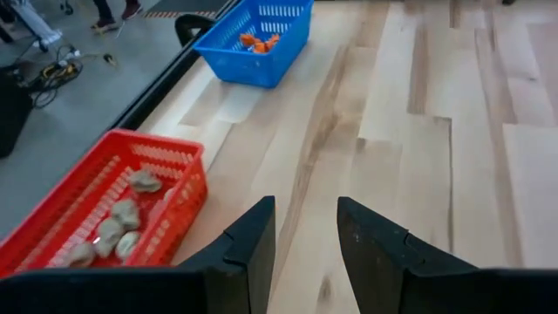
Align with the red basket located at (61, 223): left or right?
left

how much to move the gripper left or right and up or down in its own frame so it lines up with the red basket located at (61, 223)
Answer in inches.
left: 7.8 inches and down: 3.1 inches

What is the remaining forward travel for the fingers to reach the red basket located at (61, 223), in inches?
4.3 inches

